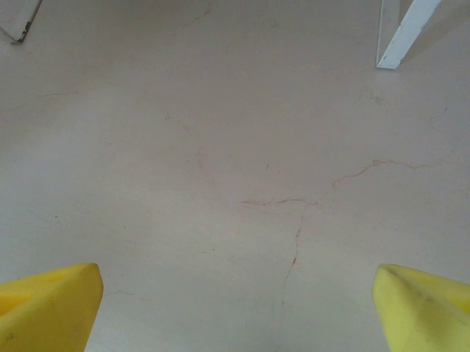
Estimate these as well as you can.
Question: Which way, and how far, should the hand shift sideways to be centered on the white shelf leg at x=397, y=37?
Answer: 8.8 centimeters to the right

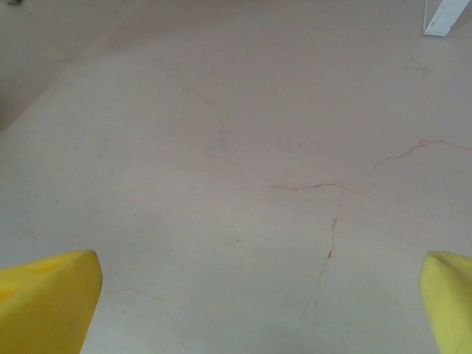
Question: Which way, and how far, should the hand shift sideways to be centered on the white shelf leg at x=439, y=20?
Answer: 9.5 centimeters to the right

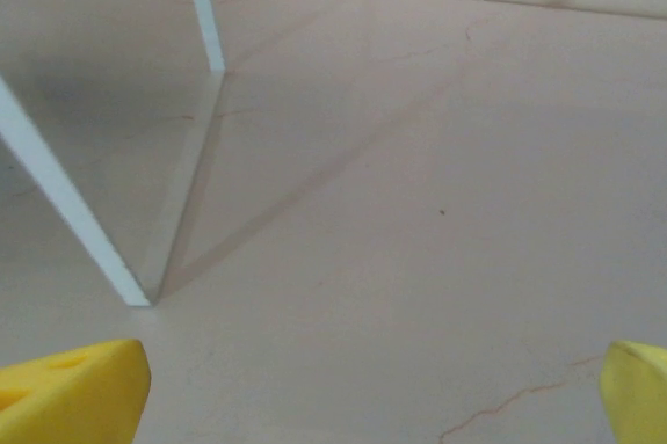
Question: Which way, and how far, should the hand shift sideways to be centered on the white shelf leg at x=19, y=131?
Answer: 10.5 centimeters to the left

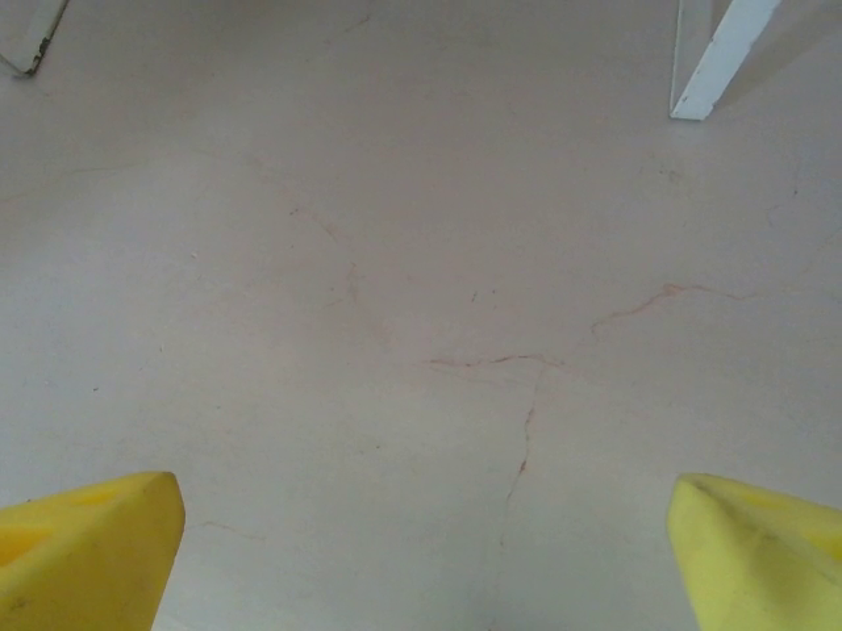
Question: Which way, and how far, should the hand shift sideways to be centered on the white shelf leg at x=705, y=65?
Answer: 8.6 centimeters to the right

